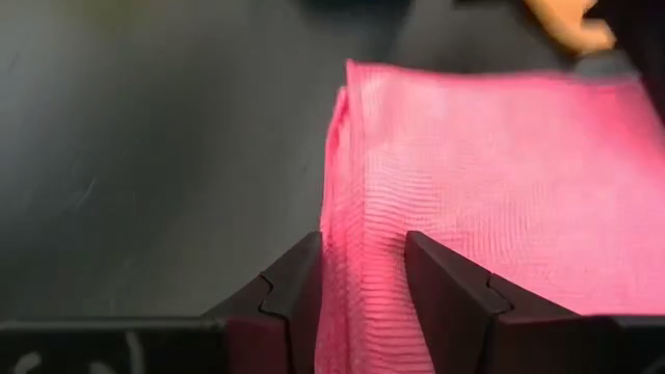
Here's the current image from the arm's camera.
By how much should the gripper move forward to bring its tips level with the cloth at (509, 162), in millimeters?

32 millimeters

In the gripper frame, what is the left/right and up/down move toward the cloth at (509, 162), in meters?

0.059 meters to the right; 0.021 meters up

